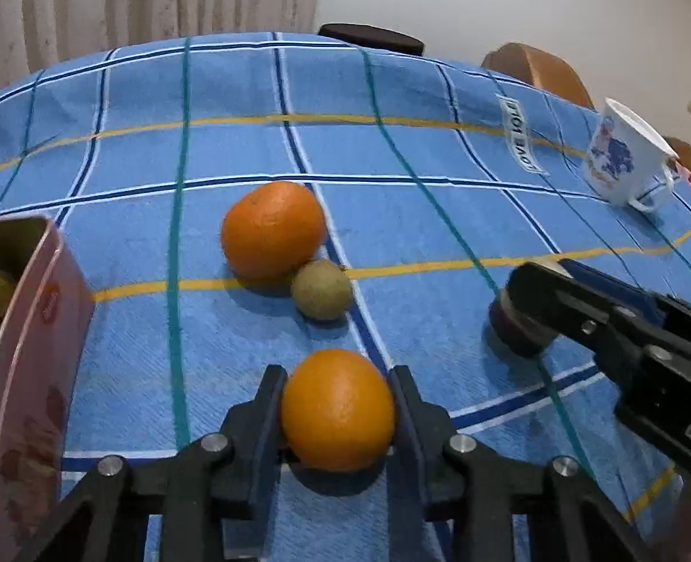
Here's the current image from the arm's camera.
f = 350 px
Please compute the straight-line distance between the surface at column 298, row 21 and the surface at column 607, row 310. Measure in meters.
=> 2.406 meters
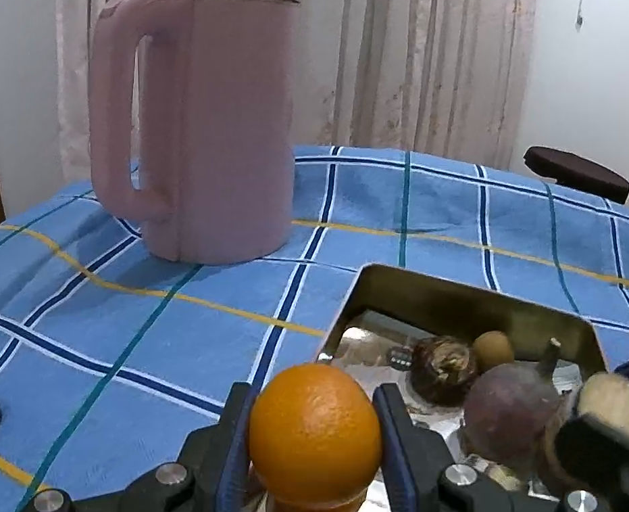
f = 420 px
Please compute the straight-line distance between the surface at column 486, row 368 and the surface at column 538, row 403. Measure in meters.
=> 0.061 meters
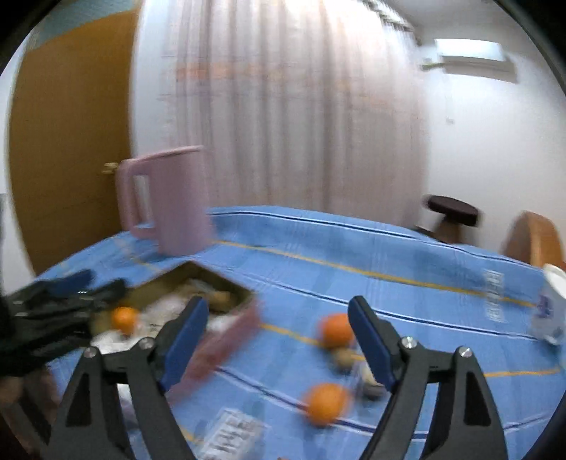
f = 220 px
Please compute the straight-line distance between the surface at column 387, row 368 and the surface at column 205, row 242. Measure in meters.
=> 0.421 meters
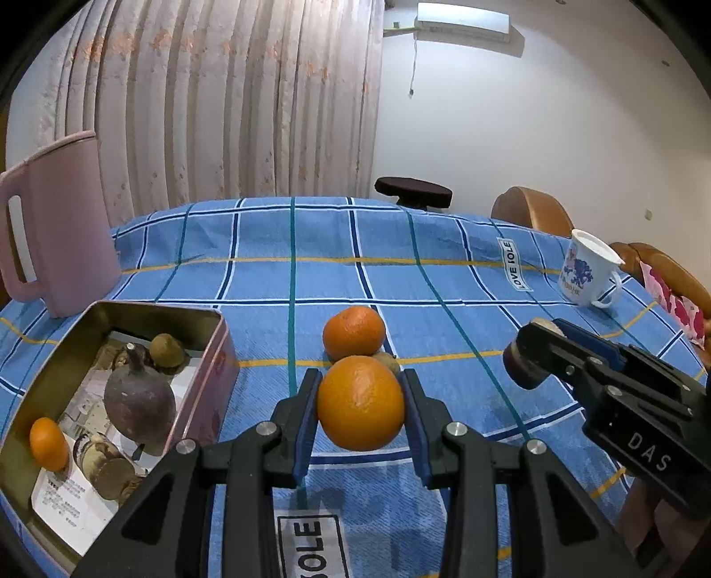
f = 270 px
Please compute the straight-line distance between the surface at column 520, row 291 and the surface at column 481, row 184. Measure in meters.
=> 2.293 meters
